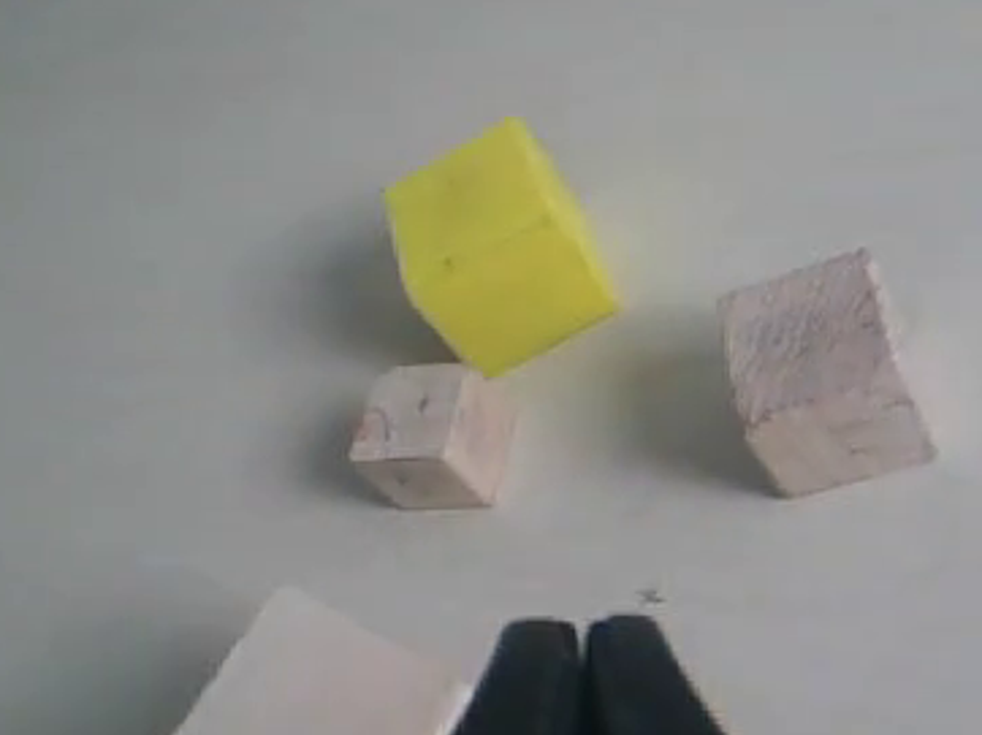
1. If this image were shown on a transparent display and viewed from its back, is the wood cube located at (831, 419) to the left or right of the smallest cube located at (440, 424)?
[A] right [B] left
B
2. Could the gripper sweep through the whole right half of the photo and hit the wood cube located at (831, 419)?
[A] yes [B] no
A
